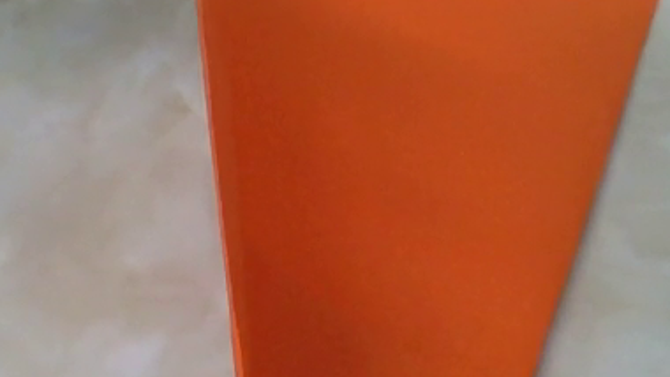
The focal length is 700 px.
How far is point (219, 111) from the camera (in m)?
0.163
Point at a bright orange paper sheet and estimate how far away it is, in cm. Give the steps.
Location: (420, 53)
Opposite edges: (210, 116), (585, 220)
Size in pixels = √((585 - 210)² + (220 - 116)²) = 389 px
Real size ≈ 8.4 cm
Distance = focal length × real size / size in pixels = 700 × 8.4 / 389 = 15.1 cm
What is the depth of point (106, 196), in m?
0.172
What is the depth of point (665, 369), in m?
0.107
